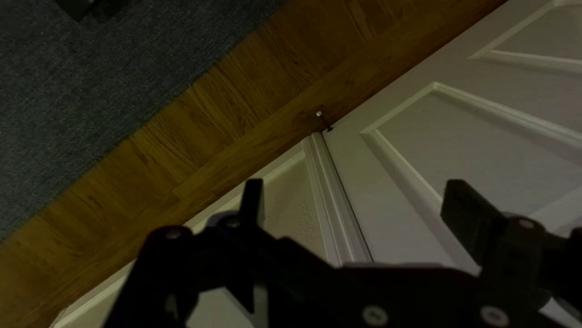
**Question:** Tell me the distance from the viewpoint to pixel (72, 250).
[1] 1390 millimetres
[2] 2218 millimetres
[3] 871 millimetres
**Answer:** 1

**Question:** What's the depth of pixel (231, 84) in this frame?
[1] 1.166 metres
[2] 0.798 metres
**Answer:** 1

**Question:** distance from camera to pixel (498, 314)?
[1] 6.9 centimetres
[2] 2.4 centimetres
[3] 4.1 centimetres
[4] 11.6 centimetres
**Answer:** 1

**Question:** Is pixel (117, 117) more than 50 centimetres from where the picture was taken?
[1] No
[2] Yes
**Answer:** 2

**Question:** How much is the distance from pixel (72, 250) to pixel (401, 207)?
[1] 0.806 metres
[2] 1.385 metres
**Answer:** 2

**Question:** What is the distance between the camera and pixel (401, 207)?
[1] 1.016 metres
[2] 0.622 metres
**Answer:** 2

